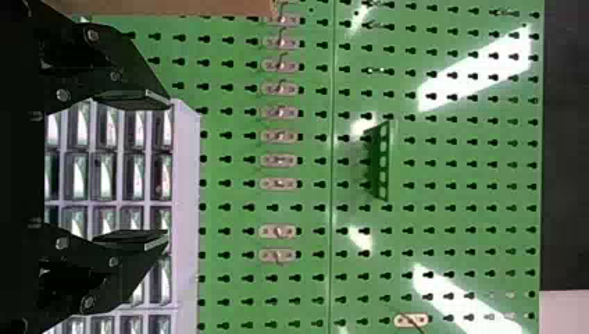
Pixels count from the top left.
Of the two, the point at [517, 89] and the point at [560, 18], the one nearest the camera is the point at [517, 89].
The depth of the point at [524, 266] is 73.2 cm.
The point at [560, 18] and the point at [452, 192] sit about 144.1 cm from each other.
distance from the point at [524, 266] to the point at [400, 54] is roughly 60.1 cm
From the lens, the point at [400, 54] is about 70.9 cm away.
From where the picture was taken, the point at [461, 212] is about 71.7 cm away.
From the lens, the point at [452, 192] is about 71.5 cm away.
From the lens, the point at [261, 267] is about 67.4 cm away.
